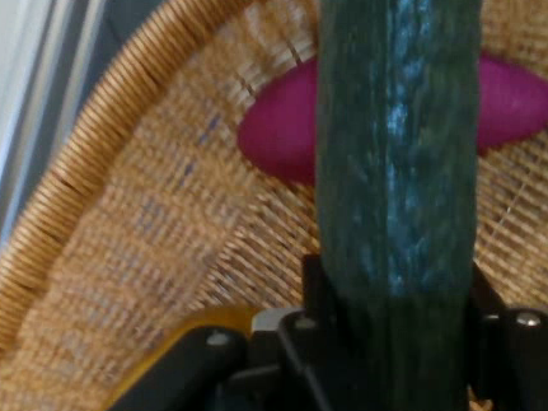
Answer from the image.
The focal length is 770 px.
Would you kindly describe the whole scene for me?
A dark green cucumber is close to the camera, between the black parts of a gripper at the bottom of the picture. Behind it, a smooth purple object with a tapered shape lies in a tan woven basket. Some grey surfaces are visible beyond the basket's rim at the top left.

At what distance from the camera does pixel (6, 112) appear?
41.5 cm.

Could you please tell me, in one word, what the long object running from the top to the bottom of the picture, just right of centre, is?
Cucumber

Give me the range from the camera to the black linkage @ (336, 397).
11.1 cm.

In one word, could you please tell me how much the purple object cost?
Unknown

